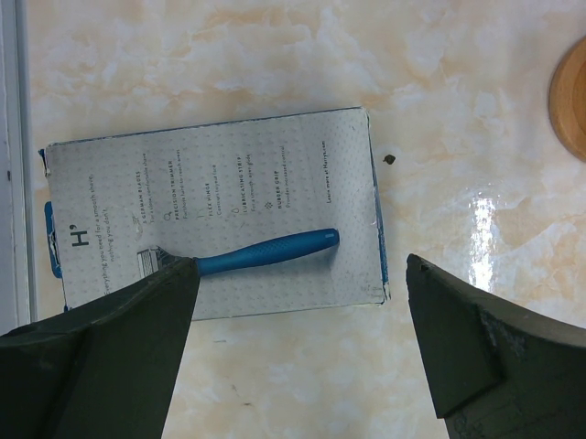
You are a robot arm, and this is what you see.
Q: At what distance from the camera does the spot at [108, 262] appear? Use millimeters. Return JSON.
A: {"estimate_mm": 209}
Q: How far into the scene is the spot at [317, 29], counting from the camera? Use millimeters. Return JSON.
A: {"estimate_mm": 228}
Q: Of the spot at [26, 187] and the spot at [445, 23], which is a longer way from the camera? Return JSON.
A: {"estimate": "spot at [26, 187]"}
Q: Which one is farther, camera-wise: the spot at [499, 337] or the spot at [307, 47]? Return JSON.
A: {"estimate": "spot at [307, 47]"}
Q: i need the depth for the spot at [399, 37]
Use millimeters. Return JSON.
A: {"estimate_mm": 226}
Q: Next, the distance between the spot at [499, 337] and the spot at [317, 29]. Use millimeters. Return JSON.
A: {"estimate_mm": 214}
Q: Can you estimate how far the spot at [399, 37] is from the spot at [26, 187]? Use millimeters. Return JSON.
A: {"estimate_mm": 297}
